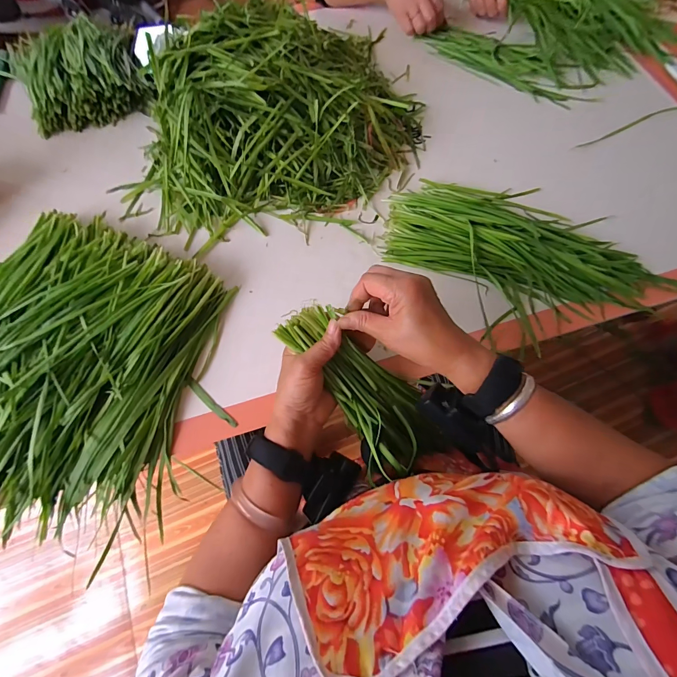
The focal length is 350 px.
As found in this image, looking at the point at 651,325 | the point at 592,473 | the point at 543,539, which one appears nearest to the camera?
the point at 543,539

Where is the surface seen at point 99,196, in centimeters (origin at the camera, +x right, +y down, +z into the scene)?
(-36.0, -21.6, 52.6)

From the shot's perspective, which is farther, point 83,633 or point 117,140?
point 83,633

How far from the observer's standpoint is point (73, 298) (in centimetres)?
42.0

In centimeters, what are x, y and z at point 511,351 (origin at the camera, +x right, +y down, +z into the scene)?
(21.3, 1.5, 42.2)

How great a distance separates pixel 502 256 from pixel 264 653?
0.446m

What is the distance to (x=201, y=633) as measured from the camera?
27.6cm

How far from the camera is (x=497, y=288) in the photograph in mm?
439

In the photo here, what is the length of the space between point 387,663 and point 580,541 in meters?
0.130

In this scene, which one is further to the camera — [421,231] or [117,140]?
[117,140]

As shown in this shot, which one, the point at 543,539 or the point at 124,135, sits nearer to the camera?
the point at 543,539

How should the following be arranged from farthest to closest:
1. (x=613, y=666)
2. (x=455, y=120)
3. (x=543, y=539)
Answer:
1. (x=455, y=120)
2. (x=543, y=539)
3. (x=613, y=666)

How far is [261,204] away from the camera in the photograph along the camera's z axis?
19.63 inches

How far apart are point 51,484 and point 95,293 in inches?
8.36

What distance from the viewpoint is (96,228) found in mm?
460

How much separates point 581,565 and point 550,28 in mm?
757

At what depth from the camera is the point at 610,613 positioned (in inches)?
7.04

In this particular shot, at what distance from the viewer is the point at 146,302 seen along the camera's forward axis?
411 millimetres

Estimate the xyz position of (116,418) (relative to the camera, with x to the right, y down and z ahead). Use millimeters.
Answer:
(-240, 86, 384)

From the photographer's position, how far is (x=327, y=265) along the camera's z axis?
468 mm

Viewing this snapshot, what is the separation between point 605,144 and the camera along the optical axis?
519 millimetres

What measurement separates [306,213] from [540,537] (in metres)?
0.444

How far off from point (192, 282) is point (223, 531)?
0.278 metres
